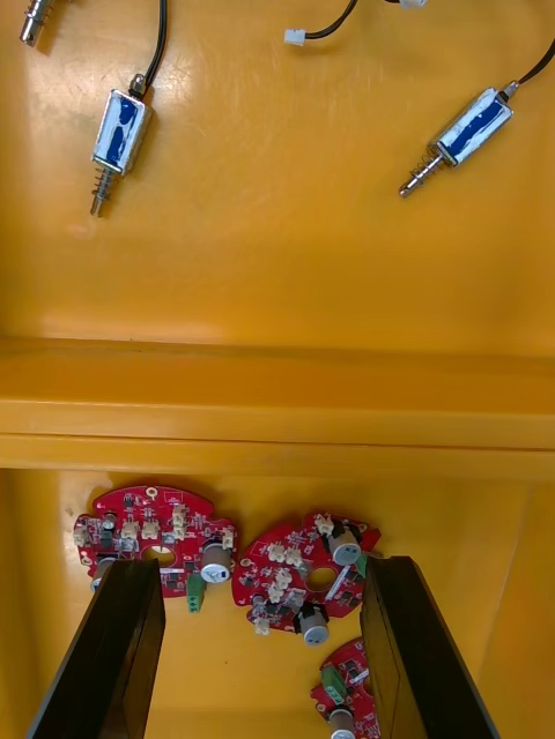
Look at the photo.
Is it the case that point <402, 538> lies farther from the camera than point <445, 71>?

yes

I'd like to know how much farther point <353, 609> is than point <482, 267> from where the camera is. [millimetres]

60

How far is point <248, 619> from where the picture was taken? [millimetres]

273

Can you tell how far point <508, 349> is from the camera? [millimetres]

238

